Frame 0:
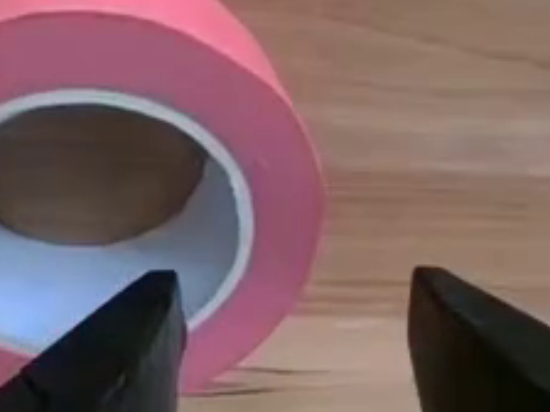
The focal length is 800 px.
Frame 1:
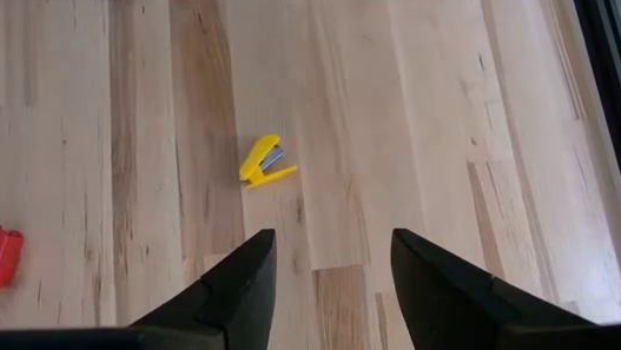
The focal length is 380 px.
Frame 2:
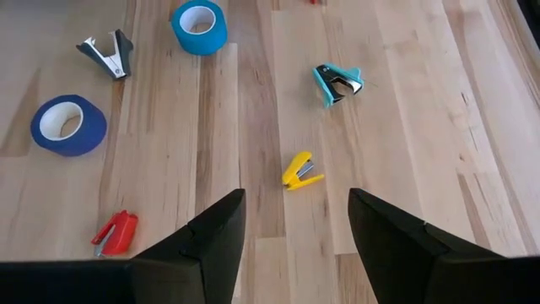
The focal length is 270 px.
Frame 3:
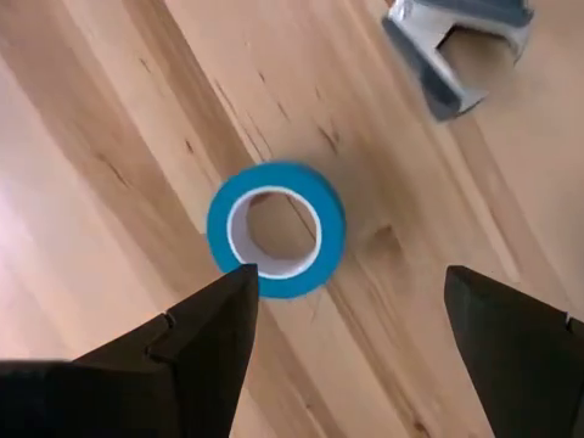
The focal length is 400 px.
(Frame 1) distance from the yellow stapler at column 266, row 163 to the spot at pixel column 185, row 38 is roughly 11.9 centimeters
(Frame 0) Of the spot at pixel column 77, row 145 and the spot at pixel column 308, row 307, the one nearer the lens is the spot at pixel column 77, row 145.
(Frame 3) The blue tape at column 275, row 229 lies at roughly 20.2 centimeters from the camera.
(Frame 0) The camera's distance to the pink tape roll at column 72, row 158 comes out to 12.2 centimeters.
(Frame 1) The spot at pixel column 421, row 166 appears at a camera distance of 30.1 centimeters.
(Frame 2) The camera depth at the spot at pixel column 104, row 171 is 28.5 centimeters.
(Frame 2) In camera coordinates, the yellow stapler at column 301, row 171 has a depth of 26.9 centimeters.
